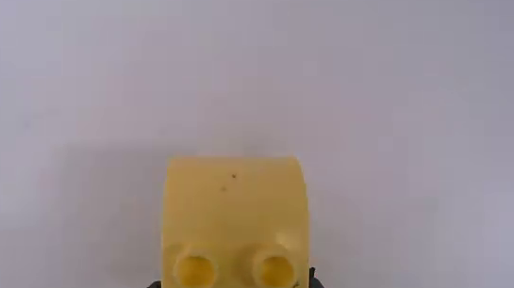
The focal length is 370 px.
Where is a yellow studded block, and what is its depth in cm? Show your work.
Position in the image: (236, 213)
Endpoints: (162, 266), (307, 266)
Size in the image = 307 - 162 = 145 px
Real size: about 3.2 cm
Distance from the camera = focal length * real size / size in the image = 370 * 3.2 / 145 = 8.2 cm
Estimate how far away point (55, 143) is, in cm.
13.1
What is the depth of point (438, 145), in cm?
12.5
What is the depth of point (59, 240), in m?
0.130
